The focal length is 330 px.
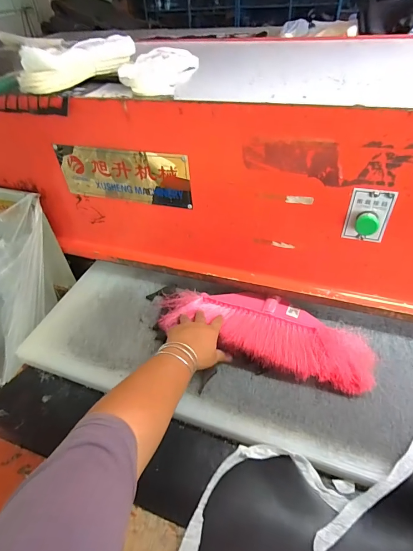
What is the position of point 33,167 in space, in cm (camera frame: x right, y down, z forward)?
(-36.2, -22.5, 68.1)

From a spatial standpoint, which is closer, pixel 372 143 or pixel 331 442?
pixel 372 143

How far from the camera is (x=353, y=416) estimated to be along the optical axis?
0.519 metres

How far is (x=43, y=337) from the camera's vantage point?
0.651m

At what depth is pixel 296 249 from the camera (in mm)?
599

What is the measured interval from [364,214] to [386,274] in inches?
5.07

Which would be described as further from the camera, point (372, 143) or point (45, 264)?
point (45, 264)

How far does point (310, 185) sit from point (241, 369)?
337mm

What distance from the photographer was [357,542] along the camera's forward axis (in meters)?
0.432

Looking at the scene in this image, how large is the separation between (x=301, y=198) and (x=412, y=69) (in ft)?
0.979

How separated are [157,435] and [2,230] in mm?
551

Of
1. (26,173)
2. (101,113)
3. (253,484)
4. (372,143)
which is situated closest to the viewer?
(372,143)

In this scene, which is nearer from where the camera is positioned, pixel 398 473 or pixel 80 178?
pixel 398 473

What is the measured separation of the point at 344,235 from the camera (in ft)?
1.784

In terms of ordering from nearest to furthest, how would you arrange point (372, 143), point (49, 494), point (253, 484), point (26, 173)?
point (49, 494), point (372, 143), point (253, 484), point (26, 173)

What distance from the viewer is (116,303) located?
0.726 metres

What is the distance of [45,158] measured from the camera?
2.155 ft

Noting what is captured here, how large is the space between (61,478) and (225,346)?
1.189 ft

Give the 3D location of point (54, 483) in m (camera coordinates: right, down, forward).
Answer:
(-0.117, 0.160, 0.251)

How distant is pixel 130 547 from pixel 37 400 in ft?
0.968

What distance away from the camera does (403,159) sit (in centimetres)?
43.9

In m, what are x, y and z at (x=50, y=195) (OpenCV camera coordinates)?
(-0.349, -0.179, 0.730)

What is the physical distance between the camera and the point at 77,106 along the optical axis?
53.8 cm
